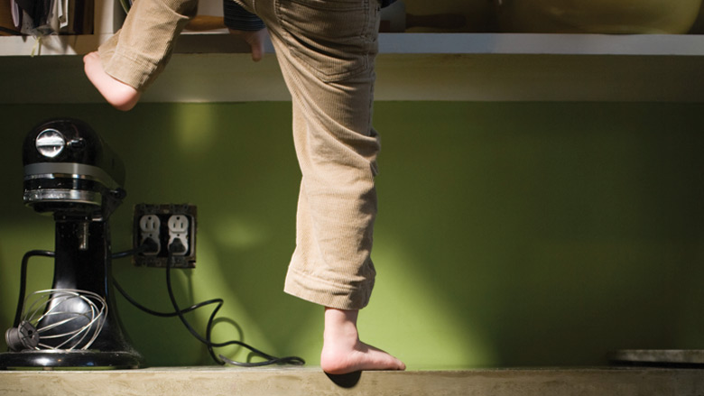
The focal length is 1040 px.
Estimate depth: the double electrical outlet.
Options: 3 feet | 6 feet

6 feet

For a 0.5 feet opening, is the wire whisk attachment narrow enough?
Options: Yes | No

Yes

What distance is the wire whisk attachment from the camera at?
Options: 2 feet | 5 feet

5 feet

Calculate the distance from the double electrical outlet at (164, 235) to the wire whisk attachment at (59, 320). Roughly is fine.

1 foot

